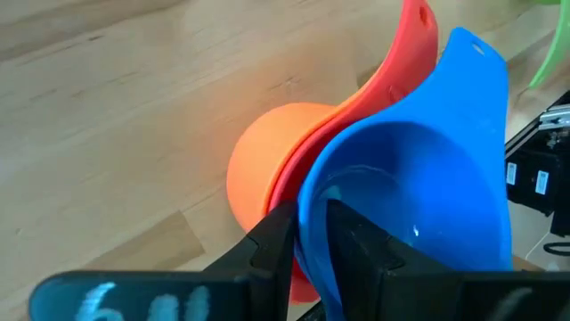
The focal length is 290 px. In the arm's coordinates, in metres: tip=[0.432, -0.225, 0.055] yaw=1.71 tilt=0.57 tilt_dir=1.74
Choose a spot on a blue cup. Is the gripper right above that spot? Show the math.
Blue cup: pixel (411, 165)
Going straight down, the gripper lands at: (246, 167)
Offset right in the picture: about 0.052 m
Offset up in the picture: about 0.011 m
Picture right, in the arm's axes = (cos(yaw), sin(yaw)) = (cos(1.71), sin(1.71)) = (-0.139, 0.990)
Picture up, in the arm's axes = (-sin(yaw), cos(yaw)) = (-0.990, -0.139)
Move = offset right * picture right + offset up * picture up = 0.052 * (-0.139, 0.990) + 0.011 * (-0.990, -0.139) = (-0.018, 0.050) m
Target = tip + move = (0.432, -0.225) + (-0.018, 0.050) = (0.414, -0.175) m
Length of the move = sqrt((-0.018)^2 + 0.050^2) = 0.053 m
Lined up (within 0.02 m)? 0.053 >= 0.02, so no
